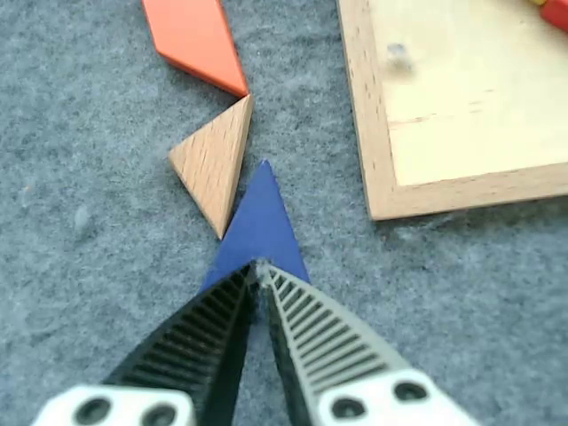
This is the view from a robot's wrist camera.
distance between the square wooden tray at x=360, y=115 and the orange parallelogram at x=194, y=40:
6.1 cm.
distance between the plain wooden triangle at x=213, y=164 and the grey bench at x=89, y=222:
5.3 cm.
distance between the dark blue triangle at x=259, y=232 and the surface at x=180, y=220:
3.1 cm.
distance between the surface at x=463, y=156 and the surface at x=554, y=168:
2.5 cm.
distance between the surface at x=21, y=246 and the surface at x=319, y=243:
10.9 cm.
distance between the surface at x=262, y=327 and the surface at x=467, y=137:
9.1 cm.
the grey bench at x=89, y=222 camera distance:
14.5 cm.
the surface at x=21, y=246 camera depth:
14.8 cm.
